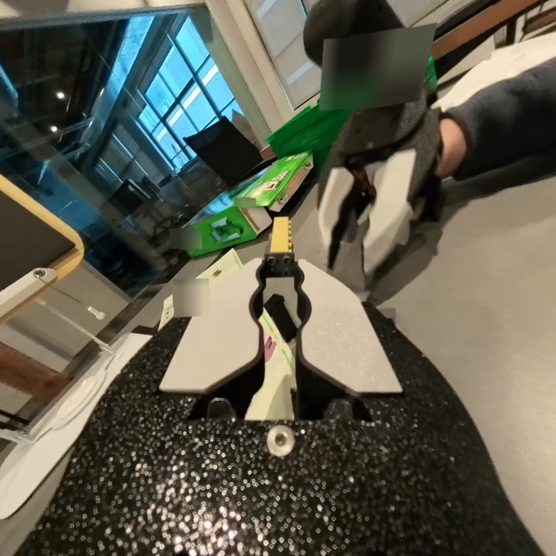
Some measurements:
* **depth of the lego assembly at [281, 240]:** 0.13 m
* **depth of the point at [176, 107]:** 4.47 m
* **depth of the point at [147, 93]:** 4.28 m
* **depth of the point at [59, 297]:** 2.87 m
* **depth of the point at [49, 459]:** 0.28 m
* **depth of the point at [164, 303]:** 0.47 m
